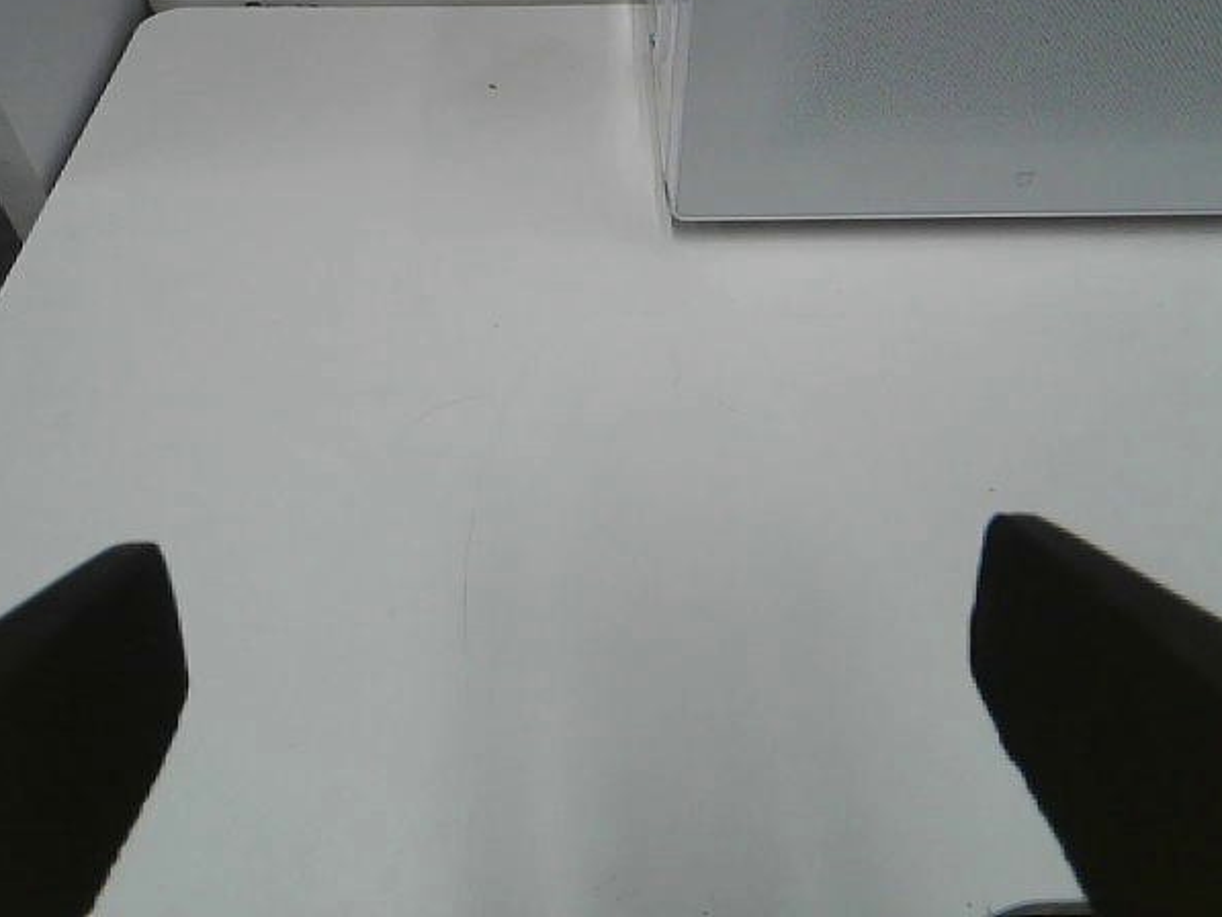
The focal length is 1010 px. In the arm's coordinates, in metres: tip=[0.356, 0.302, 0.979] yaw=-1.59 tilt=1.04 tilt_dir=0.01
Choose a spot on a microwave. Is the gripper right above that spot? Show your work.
Microwave: pixel (850, 76)
Going straight down, the gripper lands: below the picture
Error right in the picture: about 0.123 m
Error up in the picture: about 0.355 m
Picture right, in the arm's axes = (cos(yaw), sin(yaw)) = (cos(-1.59), sin(-1.59)) = (-0.019, -1.000)
Picture up, in the arm's axes = (-sin(yaw), cos(yaw)) = (1.000, -0.019)
Move = error right * picture right + error up * picture up = 0.123 * (-0.019, -1.000) + 0.355 * (1.000, -0.019) = (0.353, -0.130) m
New position = tip + move = (0.356, 0.302) + (0.353, -0.130) = (0.709, 0.172) m
Length of the move = sqrt(0.353^2 + (-0.130)^2) = 0.376 m
Lined up (within 0.02 m)? 0.376 >= 0.02, so no
